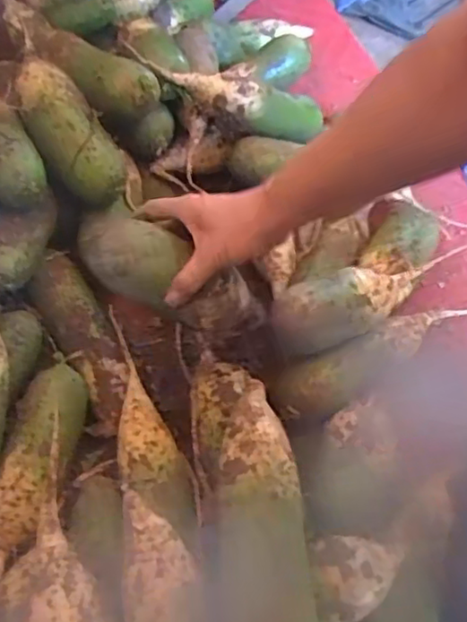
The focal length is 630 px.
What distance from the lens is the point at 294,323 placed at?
1.925 feet

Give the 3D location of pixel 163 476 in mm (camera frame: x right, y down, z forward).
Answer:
(-61, 139, 550)

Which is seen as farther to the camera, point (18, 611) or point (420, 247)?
point (420, 247)

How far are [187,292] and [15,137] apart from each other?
24.8cm

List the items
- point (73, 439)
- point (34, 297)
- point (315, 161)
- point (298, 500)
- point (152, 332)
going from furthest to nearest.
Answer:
point (152, 332)
point (34, 297)
point (73, 439)
point (298, 500)
point (315, 161)

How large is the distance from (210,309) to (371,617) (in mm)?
267

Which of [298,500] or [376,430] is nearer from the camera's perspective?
[298,500]

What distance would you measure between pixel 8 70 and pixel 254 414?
51.6 centimetres

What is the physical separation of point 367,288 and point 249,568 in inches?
11.24

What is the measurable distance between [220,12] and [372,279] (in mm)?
649

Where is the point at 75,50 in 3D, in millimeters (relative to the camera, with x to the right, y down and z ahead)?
(-179, -296, 682)

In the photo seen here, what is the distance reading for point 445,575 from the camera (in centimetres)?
53.2

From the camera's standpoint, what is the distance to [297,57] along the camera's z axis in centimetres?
83.3

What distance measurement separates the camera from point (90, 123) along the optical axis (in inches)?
24.56

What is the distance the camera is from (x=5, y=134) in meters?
0.59

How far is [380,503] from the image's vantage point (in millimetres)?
555

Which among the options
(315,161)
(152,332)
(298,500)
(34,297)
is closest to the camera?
(315,161)

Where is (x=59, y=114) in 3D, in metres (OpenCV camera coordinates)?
(-0.176, -0.200, 0.613)

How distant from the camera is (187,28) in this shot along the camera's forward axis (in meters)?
0.83

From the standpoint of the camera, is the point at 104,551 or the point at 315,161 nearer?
the point at 315,161

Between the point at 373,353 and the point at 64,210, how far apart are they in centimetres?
35.8

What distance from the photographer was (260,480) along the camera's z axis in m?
0.50

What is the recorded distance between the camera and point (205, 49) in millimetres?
788
